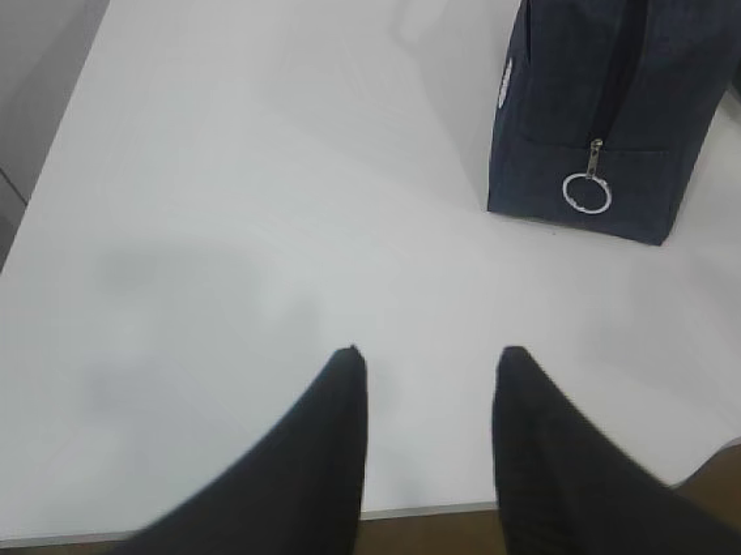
The forward offset of the bag seen at (631, 26) from the gripper's fingertips along the tool axis is 0.142 m.
For pointing at the bag seen at (631, 26), the required shift in the wrist image is up.
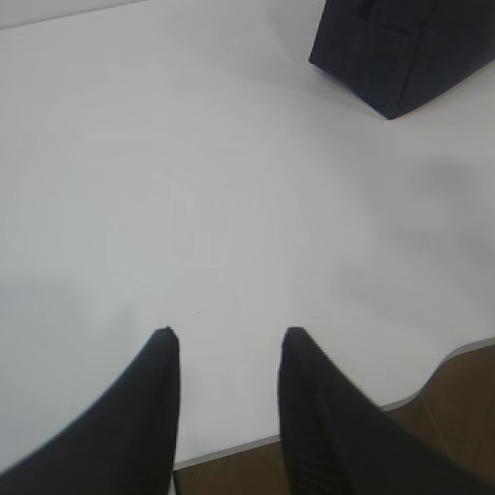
The forward offset of the bag seen at (400, 52) from the gripper's fingertips along the tool axis is 0.334 m.
For pointing at the bag seen at (400, 52), the required shift in the wrist image is up.
